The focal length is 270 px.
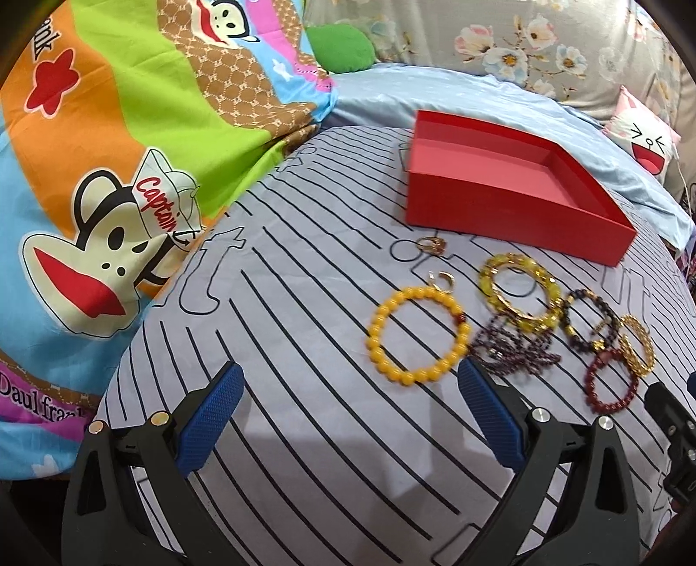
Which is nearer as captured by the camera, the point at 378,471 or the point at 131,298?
the point at 378,471

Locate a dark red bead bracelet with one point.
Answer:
(609, 383)

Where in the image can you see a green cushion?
(339, 48)

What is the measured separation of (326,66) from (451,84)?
1.541ft

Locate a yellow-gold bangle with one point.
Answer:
(491, 283)

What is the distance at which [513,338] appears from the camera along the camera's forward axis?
0.455ft

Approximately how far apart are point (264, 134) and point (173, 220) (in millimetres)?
169

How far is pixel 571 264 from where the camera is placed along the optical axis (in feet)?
0.589

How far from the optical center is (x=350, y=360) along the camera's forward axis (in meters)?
0.144

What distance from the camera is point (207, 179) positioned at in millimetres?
265

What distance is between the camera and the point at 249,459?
0.353ft

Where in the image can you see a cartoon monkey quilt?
(108, 174)

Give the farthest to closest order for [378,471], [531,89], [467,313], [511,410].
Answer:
[531,89]
[467,313]
[378,471]
[511,410]

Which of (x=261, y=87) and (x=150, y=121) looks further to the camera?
(x=261, y=87)

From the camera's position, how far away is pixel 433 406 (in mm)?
124

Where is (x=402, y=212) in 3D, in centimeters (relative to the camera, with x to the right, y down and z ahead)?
(4.9, -6.4, 23.2)

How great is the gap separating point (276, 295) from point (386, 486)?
0.438 feet

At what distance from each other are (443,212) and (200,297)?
196 mm

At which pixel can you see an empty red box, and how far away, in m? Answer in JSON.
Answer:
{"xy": [513, 218], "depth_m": 0.178}

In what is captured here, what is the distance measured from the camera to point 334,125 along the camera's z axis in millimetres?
496

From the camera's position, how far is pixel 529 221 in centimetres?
17.6

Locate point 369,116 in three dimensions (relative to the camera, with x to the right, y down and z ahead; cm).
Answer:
(4.4, -33.3, 46.1)

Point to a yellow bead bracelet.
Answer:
(378, 322)
